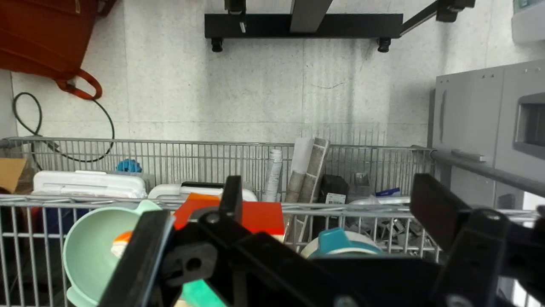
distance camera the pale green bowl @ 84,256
About 366 millimeters
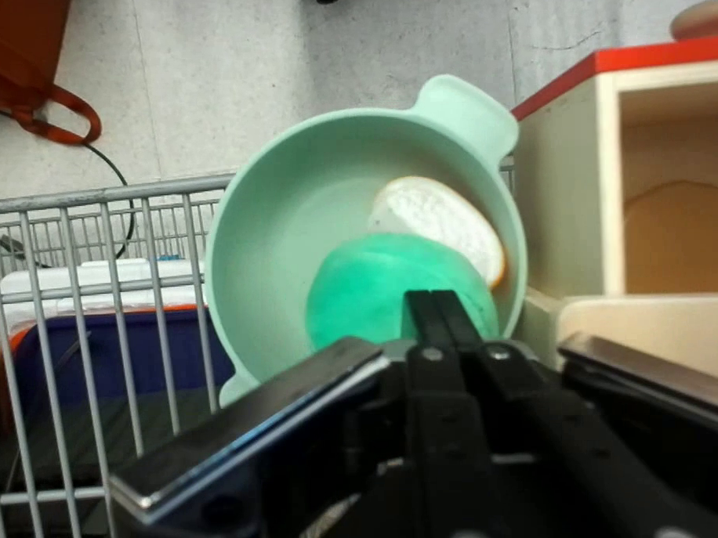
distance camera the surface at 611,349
About 129 millimeters
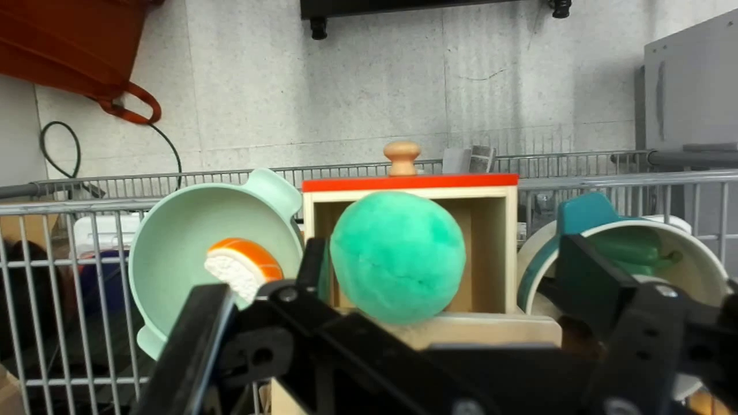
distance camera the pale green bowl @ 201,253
About 315 millimeters
